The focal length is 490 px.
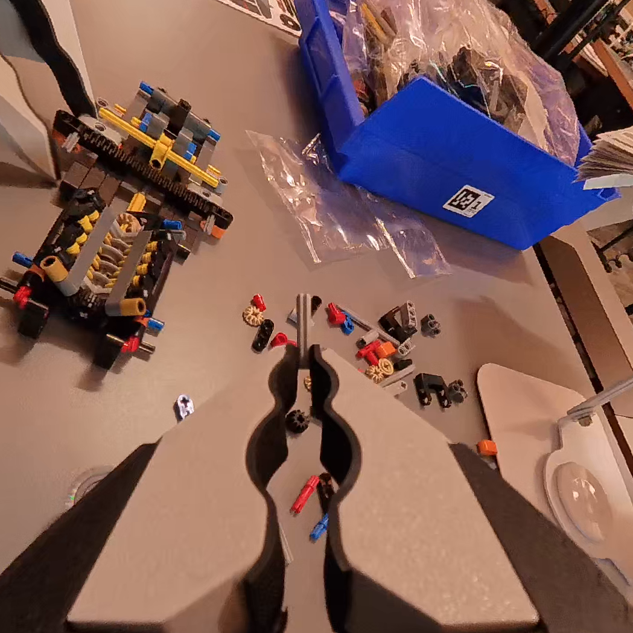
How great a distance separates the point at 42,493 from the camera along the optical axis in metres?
0.181

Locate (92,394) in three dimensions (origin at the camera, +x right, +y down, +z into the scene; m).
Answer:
(-0.103, 0.038, 0.215)

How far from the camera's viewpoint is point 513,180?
465 mm

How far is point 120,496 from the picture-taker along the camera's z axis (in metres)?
0.077

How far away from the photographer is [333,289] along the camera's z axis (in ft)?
1.158

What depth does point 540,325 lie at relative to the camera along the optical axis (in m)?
0.503

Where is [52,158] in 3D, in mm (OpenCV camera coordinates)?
(-135, -76, 261)

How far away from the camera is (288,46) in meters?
0.521

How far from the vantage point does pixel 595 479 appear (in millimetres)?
392

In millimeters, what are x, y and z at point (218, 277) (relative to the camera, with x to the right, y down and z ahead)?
(-60, -19, 299)

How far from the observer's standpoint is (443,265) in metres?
0.454

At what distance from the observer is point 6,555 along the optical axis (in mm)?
162
